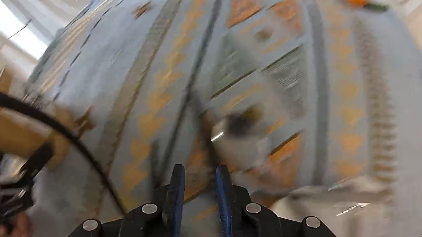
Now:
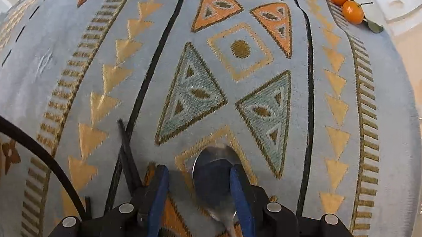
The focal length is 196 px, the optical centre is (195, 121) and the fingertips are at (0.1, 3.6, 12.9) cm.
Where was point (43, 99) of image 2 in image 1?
[118, 80]
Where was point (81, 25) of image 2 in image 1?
[143, 29]
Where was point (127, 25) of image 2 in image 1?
[180, 27]
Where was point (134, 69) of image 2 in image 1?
[190, 54]
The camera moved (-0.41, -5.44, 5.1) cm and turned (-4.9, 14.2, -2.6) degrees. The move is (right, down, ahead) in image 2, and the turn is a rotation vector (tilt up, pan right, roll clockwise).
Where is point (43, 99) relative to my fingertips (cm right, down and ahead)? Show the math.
Same point in image 1: (118, 80)
Lens distortion: large, but it has little effect on this depth
Corrected for the turn = (118, 80) rotated by (4.9, -14.2, 2.6) degrees = (54, 49)
Shift in y = 49 − 99 = -50 px
Pixels from centre = 49 − 121 = -72 px
Depth = (focal length × move down − pixels from centre × move ahead) / shift = (196 × (-5.44) − (-72) × 5.1) / (-50) = (-1066.24 − (-367.2)) / (-50) = -699.04 / (-50) = 14.0 cm
Right of the camera ≈ -14.1 cm
Down from the camera ≈ -2.1 cm
From the fingertips = (right, down, depth) − fingertips = (-14.1, -2.1, 14.0) − (0.1, 3.6, 12.9) = (-14.2, -5.7, 1.1) cm
If I closed now, would that point be between the fingertips? no
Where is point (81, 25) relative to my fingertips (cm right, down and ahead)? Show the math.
Same point in image 1: (143, 29)
Lens distortion: too large to triangulate
Estimated depth ≈ 16.6 cm
Right of the camera ≈ -12.4 cm
Down from the camera ≈ -10.5 cm
From the fingertips = (right, down, depth) − fingertips = (-12.4, -10.5, 16.6) − (0.1, 3.6, 12.9) = (-12.5, -14.1, 3.7) cm
If I closed now, would that point be between the fingertips? no
